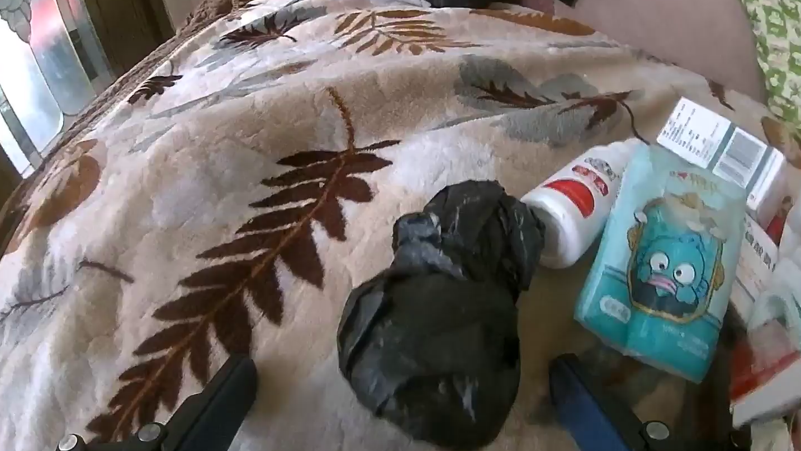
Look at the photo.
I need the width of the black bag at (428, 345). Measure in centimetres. Looks like 4.4 centimetres.
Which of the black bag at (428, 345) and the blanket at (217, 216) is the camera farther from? My answer is the blanket.
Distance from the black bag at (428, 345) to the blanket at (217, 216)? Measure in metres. About 0.112 metres, straight-line.
